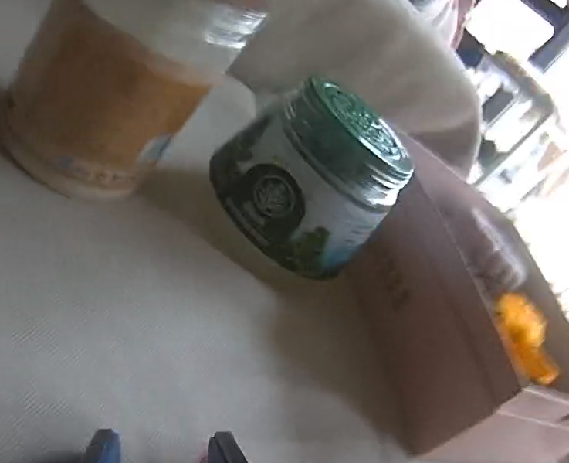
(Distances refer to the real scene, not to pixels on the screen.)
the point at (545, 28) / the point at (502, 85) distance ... 51 cm.
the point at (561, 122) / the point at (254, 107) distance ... 207 cm.
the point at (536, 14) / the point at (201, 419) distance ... 316 cm.
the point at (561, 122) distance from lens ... 211 cm.
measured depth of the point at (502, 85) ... 256 cm.
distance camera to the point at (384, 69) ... 45 cm.
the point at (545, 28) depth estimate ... 268 cm.
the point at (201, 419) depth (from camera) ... 19 cm.
